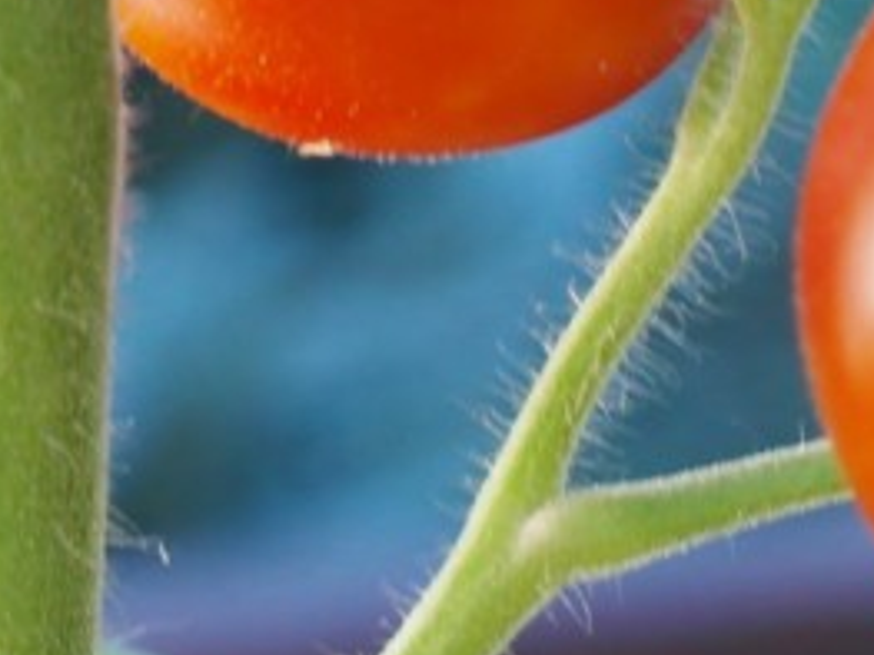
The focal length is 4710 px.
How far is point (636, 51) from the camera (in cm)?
21.6
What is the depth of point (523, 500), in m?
0.214
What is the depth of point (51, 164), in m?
0.189
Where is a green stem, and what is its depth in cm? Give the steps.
Position in the image: (682, 507)
Endpoints: (540, 543), (839, 470)
Apparent size = sqrt((839 - 540)^2 + (543 - 470)^2) = 308 px
Real size: about 1.4 cm
Distance = focal length * real size / apparent size = 4710 * 1.4 / 308 = 21.4 cm
